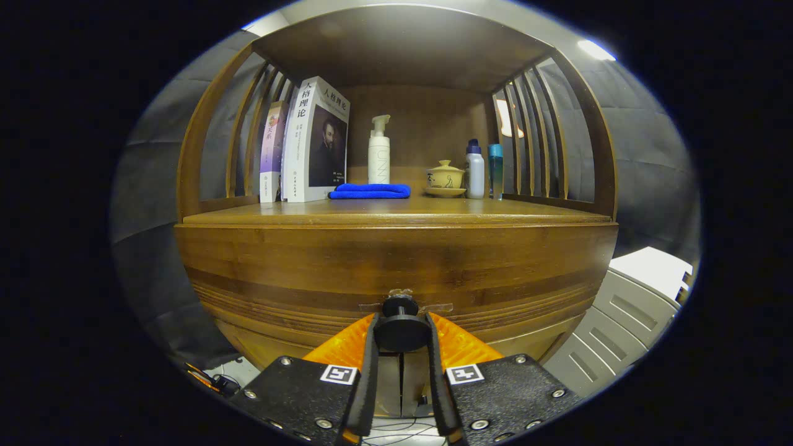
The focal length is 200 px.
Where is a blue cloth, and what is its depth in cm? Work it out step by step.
Pixel: (348, 191)
Edge pixels: (331, 191), (410, 190)
Span in the image = sqrt((410 - 331)^2 + (191 - 190)^2) = 79 px
True span ≈ 13.6 cm
Distance from the camera = focal length * true span / span in the image = 200 * 13.6 / 79 = 34.4 cm
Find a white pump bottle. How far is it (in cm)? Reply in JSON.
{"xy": [378, 141], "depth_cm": 35.1}
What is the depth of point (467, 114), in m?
0.434
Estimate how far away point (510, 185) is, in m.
0.430
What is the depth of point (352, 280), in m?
0.142
